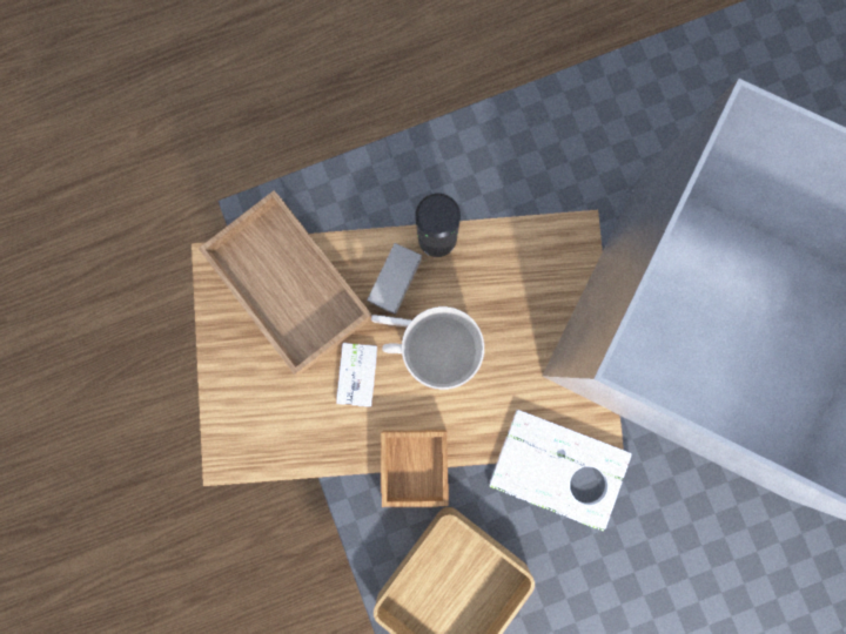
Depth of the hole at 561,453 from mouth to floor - 0.3 inches
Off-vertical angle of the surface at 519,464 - 90 deg
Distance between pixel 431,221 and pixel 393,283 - 5.2 inches
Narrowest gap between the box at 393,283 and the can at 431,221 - 0.3 inches
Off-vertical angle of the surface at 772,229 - 1 deg
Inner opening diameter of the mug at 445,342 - 3.7 inches
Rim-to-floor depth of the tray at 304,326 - 1.0 inches
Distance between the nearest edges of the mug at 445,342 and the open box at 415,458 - 2.3 inches
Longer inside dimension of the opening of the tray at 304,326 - 7.8 inches
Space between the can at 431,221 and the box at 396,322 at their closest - 3.7 inches
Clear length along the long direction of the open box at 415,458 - 3.2 inches
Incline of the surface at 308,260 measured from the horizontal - 0 deg
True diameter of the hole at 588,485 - 2.0 inches
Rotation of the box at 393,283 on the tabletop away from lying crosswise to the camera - 65 deg
